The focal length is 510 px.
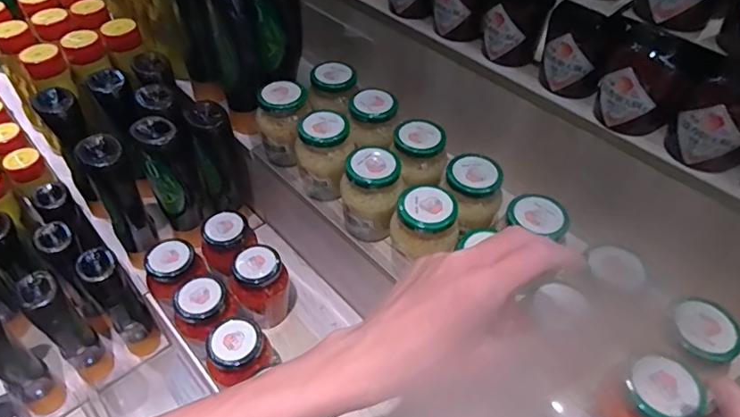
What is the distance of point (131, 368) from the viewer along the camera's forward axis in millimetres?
817

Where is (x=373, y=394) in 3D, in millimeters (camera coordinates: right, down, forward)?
(2, 112, 309)

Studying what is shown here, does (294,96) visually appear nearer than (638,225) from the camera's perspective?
No

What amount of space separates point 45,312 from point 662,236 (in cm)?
74.6

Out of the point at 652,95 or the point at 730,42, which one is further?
the point at 652,95

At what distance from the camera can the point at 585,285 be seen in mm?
476

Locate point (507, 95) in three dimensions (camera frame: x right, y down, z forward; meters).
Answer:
(0.166, -0.137, 0.615)

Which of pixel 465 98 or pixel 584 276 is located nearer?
pixel 584 276

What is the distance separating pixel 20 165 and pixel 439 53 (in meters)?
0.68

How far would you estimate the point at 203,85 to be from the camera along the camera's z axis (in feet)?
2.58

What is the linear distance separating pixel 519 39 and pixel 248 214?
0.48 metres

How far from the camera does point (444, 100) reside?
683 millimetres

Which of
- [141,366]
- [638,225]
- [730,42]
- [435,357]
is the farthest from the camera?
[141,366]

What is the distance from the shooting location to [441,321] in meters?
0.31

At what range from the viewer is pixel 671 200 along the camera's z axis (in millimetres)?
517

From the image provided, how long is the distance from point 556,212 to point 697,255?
153 mm

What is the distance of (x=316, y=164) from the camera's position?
1.960ft

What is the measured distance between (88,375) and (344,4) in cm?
66.5

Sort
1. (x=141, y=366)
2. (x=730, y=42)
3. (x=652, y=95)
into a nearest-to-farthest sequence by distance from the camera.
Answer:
(x=730, y=42)
(x=652, y=95)
(x=141, y=366)

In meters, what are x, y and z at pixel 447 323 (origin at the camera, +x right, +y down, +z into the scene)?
(0.046, 0.069, 0.307)

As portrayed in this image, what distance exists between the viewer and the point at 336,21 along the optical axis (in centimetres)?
74.7

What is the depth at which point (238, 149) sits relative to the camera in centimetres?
70.6

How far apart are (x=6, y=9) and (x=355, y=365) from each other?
882 millimetres
